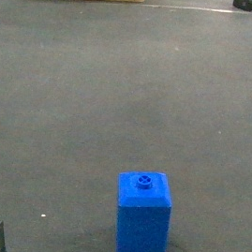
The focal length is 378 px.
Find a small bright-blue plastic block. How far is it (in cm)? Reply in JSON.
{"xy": [144, 217], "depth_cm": 32.1}
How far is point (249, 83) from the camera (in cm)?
75.4
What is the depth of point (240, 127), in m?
0.59
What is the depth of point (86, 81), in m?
0.72
